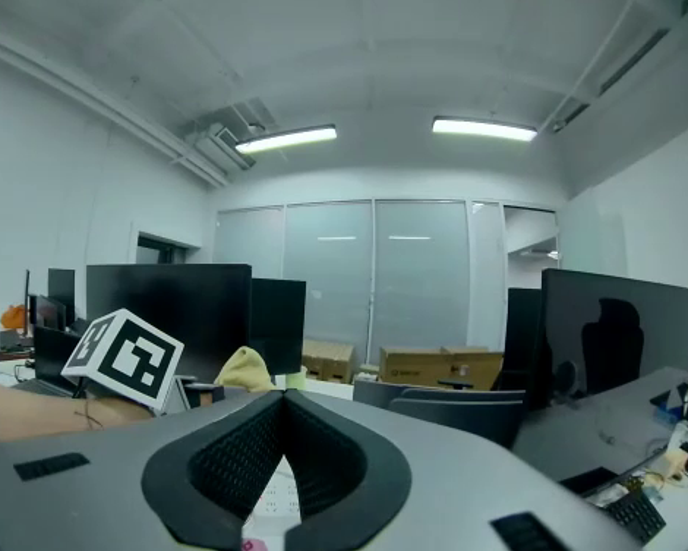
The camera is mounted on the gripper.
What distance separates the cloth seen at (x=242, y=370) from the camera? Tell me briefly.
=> About 0.26 meters from the camera.
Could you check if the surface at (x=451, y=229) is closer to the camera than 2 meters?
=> no
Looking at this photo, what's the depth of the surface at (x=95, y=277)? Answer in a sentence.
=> I'd estimate 0.36 meters.
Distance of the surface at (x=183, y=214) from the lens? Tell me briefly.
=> Roughly 2.61 meters.
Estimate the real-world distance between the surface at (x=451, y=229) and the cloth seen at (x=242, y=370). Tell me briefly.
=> Just about 2.94 meters.
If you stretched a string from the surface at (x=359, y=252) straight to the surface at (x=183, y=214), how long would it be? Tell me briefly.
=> roughly 2.57 meters
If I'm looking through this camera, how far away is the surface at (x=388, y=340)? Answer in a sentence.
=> It's about 2.69 meters away.
